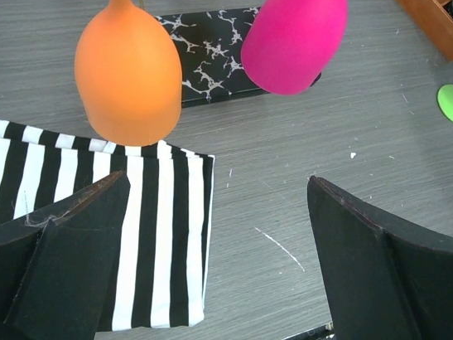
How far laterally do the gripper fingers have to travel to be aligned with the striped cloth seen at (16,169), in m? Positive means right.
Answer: -0.226
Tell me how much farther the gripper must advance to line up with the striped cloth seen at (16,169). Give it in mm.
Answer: 120
